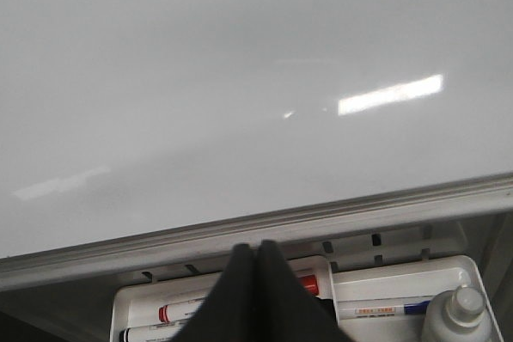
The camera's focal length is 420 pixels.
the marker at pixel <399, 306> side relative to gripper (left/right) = right
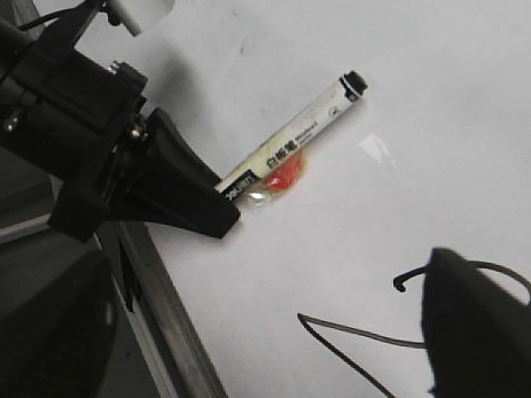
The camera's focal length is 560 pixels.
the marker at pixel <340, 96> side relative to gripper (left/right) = right
